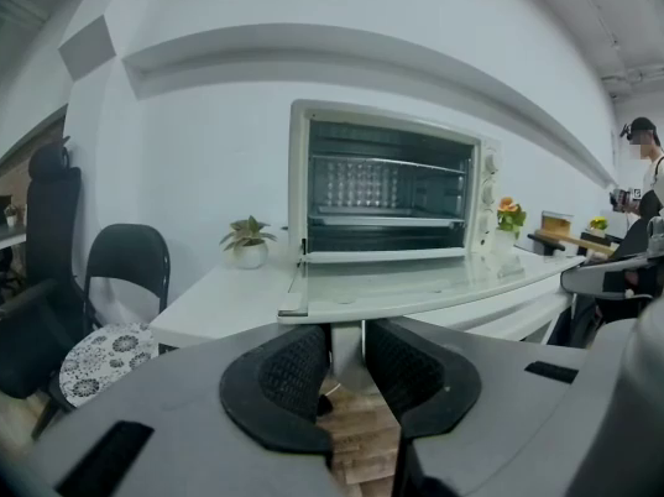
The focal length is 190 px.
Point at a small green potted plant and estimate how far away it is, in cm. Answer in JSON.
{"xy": [245, 237], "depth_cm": 27.7}
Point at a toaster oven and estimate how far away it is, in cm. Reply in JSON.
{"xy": [382, 184], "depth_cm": 52.9}
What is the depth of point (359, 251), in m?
0.313
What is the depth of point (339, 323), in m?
0.095
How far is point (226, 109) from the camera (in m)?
0.608
